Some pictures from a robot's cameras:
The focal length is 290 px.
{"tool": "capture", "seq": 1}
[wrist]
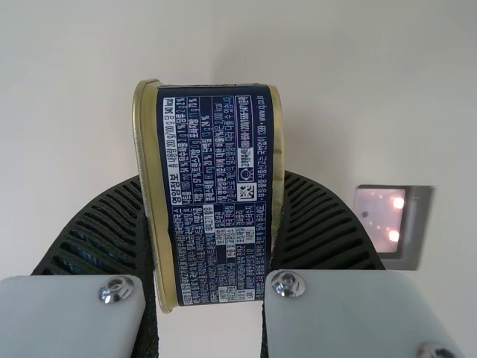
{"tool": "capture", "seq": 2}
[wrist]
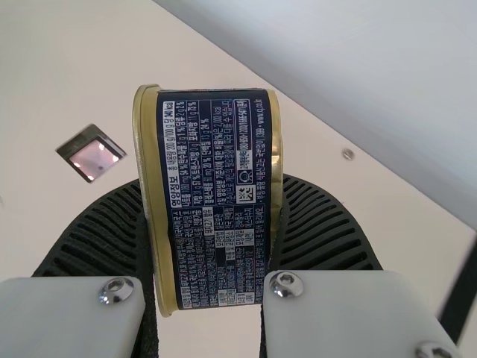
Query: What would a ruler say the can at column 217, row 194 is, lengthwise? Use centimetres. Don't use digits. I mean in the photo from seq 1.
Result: Eight centimetres.
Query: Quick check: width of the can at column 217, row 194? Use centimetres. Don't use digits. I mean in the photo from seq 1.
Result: Five centimetres.
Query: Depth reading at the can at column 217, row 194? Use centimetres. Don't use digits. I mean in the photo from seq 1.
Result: Ten centimetres.
